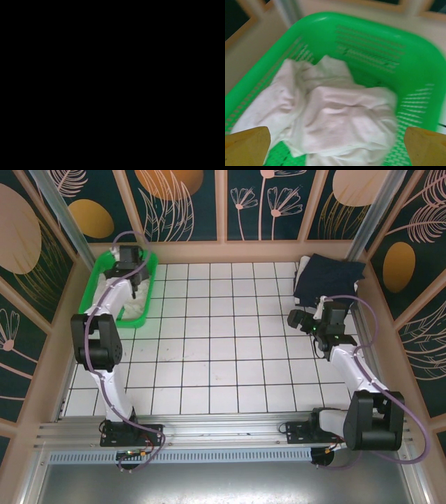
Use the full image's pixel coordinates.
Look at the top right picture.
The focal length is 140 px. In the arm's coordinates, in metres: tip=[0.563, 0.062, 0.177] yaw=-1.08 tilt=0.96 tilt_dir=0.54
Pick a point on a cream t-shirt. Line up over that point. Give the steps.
Cream t-shirt: pixel (339, 117)
Where the gripper would land: (342, 146)
Gap right in the picture ≈ -0.004 m
Gap up in the picture ≈ 0.039 m
Picture right, in the arm's axes = (cos(yaw), sin(yaw)) = (cos(-1.08), sin(-1.08)) = (0.471, -0.882)
Picture up, in the arm's axes = (-sin(yaw), cos(yaw)) = (0.882, 0.471)
Move = gap right * picture right + gap up * picture up = -0.004 * (0.471, -0.882) + 0.039 * (0.882, 0.471) = (0.033, 0.022) m
Target = tip + move = (0.563, 0.062) + (0.033, 0.022) = (0.596, 0.084) m
Length of the move = sqrt(0.033^2 + 0.022^2) = 0.040 m
Already lined up (within 0.02 m)? 0.040 >= 0.02, so no
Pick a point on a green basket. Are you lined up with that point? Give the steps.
Green basket: pixel (380, 38)
Where the gripper would land: (342, 146)
Gap right in the picture ≈ 0.074 m
Gap up in the picture ≈ 0.172 m
Picture right, in the arm's axes = (cos(yaw), sin(yaw)) = (cos(-1.08), sin(-1.08)) = (0.471, -0.882)
Picture up, in the arm's axes = (-sin(yaw), cos(yaw)) = (0.882, 0.471)
Move = gap right * picture right + gap up * picture up = 0.074 * (0.471, -0.882) + 0.172 * (0.882, 0.471) = (0.187, 0.016) m
Target = tip + move = (0.563, 0.062) + (0.187, 0.016) = (0.750, 0.078) m
Length of the move = sqrt(0.187^2 + 0.016^2) = 0.188 m
Lined up (within 0.02 m)? 0.188 >= 0.02, so no
